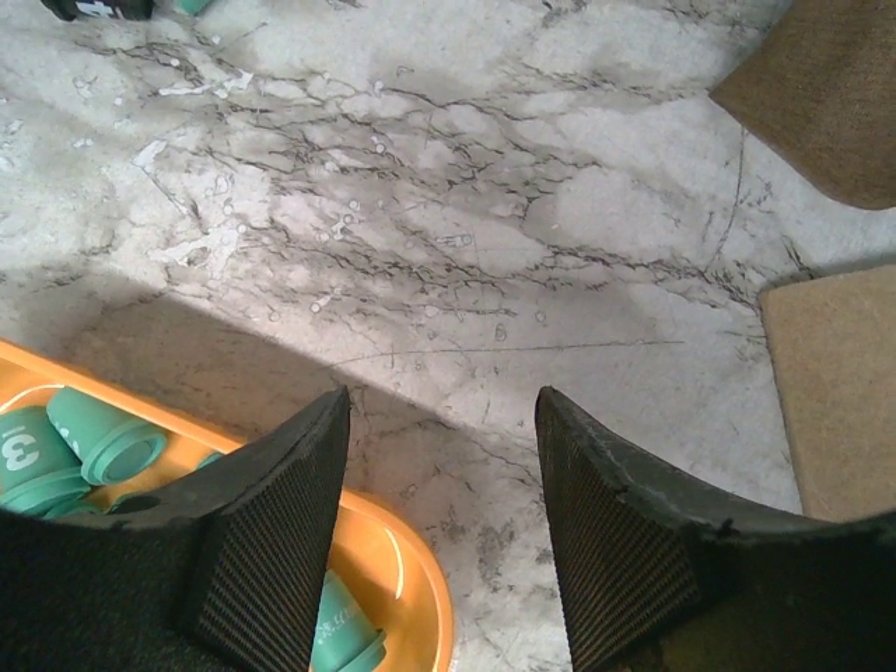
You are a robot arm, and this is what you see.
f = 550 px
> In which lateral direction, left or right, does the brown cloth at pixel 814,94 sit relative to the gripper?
My answer: right.
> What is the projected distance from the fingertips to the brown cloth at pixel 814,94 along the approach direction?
Approximately 5.6 inches.
